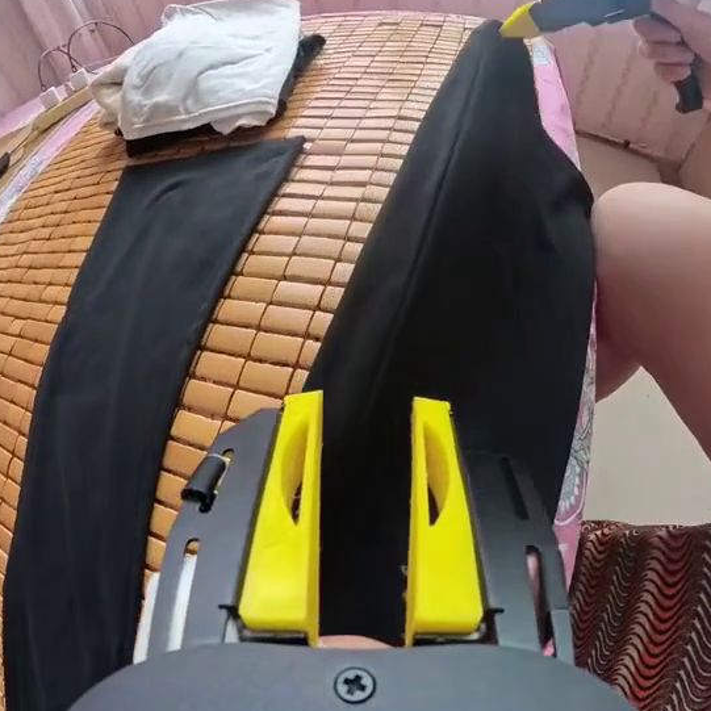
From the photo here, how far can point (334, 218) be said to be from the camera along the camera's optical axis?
0.332 metres

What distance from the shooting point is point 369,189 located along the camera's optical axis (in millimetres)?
343

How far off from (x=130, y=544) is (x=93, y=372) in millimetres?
163

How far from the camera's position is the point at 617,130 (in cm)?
111.6

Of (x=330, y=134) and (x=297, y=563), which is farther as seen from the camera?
(x=330, y=134)

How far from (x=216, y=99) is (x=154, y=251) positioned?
220mm

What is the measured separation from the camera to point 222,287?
315 mm

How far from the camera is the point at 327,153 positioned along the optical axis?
0.378 metres

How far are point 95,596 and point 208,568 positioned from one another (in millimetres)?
287

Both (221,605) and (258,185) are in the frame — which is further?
(258,185)

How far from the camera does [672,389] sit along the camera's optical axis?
26.2 cm

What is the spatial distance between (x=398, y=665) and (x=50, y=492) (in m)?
0.374

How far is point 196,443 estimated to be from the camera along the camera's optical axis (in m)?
0.260

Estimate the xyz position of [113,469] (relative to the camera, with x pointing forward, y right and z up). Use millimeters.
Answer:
(258, -200, -88)

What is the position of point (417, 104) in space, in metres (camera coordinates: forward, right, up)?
(0.403, 0.073, 0.314)

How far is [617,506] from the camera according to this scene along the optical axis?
717 millimetres

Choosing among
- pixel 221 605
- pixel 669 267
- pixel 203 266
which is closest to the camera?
pixel 221 605

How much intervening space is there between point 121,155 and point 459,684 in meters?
0.680

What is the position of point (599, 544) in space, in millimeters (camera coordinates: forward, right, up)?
(456, 387, -291)

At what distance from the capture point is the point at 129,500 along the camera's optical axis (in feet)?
0.809

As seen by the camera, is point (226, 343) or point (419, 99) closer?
point (226, 343)

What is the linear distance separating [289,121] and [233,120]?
0.231 ft

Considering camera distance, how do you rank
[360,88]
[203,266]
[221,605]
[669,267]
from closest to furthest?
[221,605]
[669,267]
[203,266]
[360,88]
